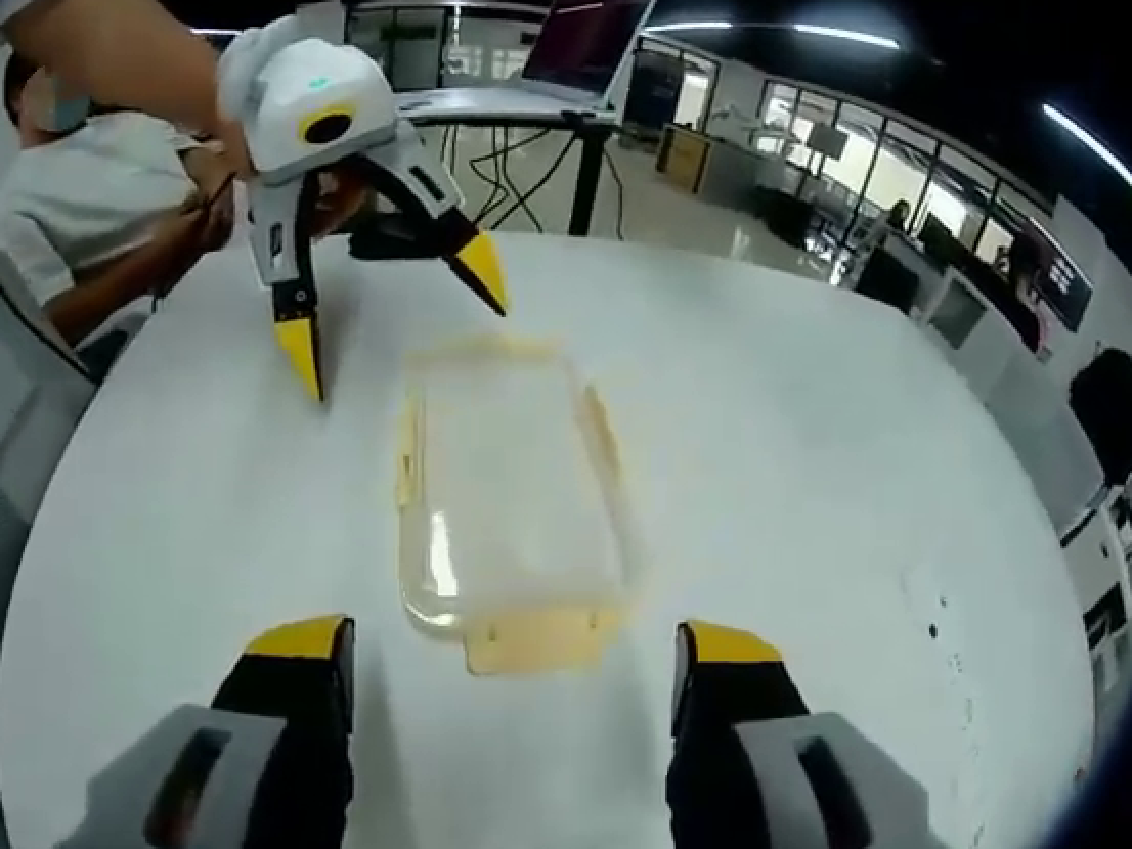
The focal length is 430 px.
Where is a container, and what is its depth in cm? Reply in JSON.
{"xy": [504, 502], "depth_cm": 20.7}
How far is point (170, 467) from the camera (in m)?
0.194
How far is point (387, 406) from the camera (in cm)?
24.6
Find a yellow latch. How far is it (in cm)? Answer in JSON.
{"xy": [541, 637], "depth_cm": 15.9}
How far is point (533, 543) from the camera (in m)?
0.192
